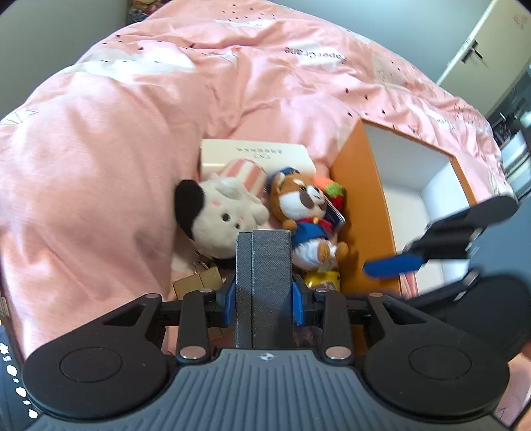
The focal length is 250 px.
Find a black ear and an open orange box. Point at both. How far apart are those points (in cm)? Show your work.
Black ear: pixel (189, 204), depth ≈ 21.9 cm
Open orange box: pixel (355, 186), depth ≈ 30.6 cm
Offset across the image ≈ 18.8 cm
Depth offset = 30.6 - 21.9 = 8.7 cm
Distance = sqrt(offset across the image^2 + depth offset^2) = sqrt(18.8^2 + 8.7^2) = 20.7 cm
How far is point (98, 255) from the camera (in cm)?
13.3
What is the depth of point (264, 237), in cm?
14.2
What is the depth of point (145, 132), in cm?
19.6
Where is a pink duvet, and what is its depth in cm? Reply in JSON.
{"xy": [116, 139], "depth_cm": 16.9}
